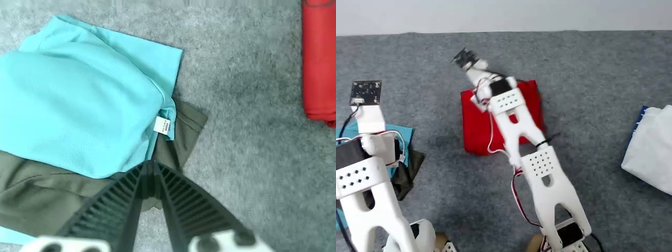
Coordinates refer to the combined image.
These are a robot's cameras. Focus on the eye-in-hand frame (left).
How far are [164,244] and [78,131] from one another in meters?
0.14

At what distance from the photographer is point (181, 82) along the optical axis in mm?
224

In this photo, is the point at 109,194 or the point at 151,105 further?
the point at 151,105

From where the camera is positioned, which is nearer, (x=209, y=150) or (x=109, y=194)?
(x=109, y=194)

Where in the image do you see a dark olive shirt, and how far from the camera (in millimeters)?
(31,195), 180 millimeters

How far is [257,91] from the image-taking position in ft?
0.71

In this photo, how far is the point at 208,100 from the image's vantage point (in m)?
0.22

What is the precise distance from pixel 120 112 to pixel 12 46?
0.15m

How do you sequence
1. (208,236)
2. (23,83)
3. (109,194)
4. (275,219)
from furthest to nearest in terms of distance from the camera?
1. (275,219)
2. (23,83)
3. (109,194)
4. (208,236)

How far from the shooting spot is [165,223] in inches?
8.91

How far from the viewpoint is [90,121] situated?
0.18m

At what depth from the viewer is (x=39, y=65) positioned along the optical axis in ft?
0.59

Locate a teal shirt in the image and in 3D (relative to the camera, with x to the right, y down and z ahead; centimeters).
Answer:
(79, 105), at (-6.7, -1.6, 18.1)

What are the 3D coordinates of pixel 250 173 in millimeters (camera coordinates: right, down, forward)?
(76, 43, 220)

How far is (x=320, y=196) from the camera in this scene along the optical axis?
0.21 metres

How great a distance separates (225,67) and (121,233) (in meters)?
0.18

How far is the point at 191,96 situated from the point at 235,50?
57 mm

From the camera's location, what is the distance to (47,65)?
7.17 inches

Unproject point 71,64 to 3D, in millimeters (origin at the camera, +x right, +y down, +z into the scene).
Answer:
(-77, -49, 191)
